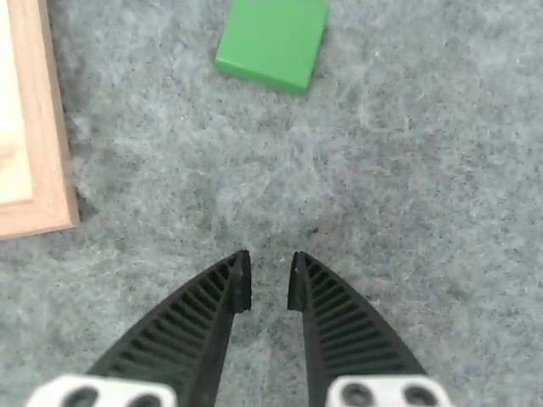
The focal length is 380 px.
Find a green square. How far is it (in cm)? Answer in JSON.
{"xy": [273, 41], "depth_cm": 14.3}
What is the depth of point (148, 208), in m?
0.14
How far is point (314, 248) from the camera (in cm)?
14.8
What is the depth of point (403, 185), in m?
0.16
